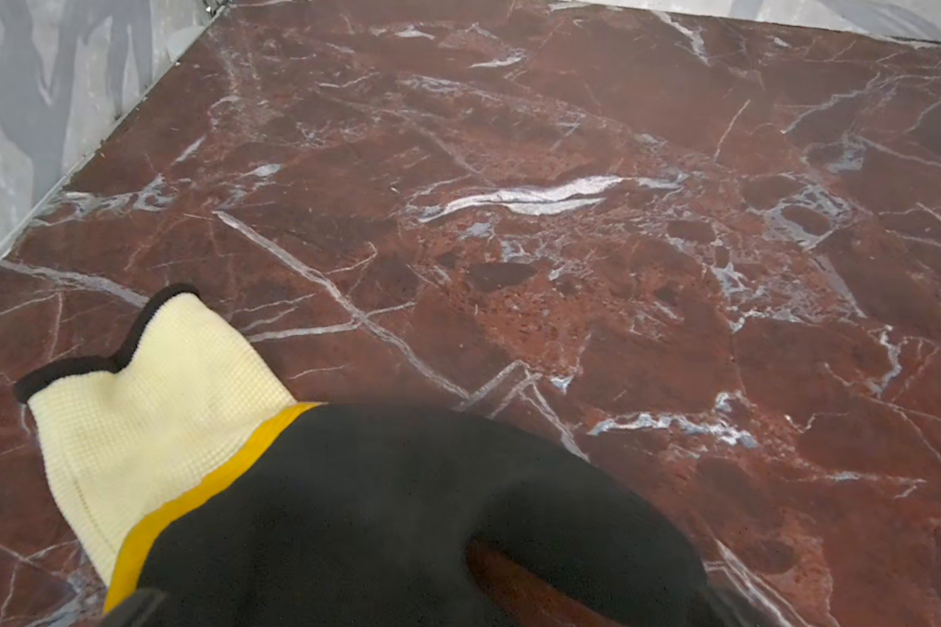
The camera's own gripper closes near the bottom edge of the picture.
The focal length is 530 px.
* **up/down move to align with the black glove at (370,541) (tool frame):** 0.8 inches down
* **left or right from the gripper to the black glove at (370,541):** left
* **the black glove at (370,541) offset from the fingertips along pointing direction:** 1.3 inches
